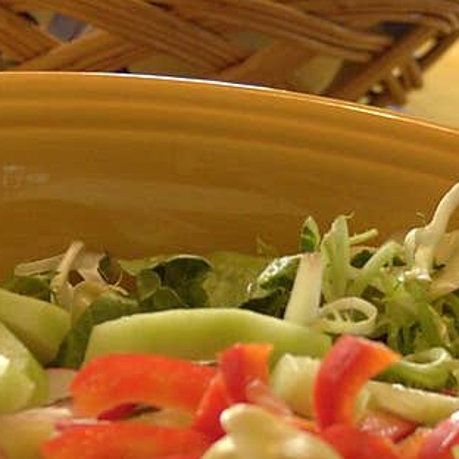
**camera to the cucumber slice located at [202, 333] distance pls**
687 mm

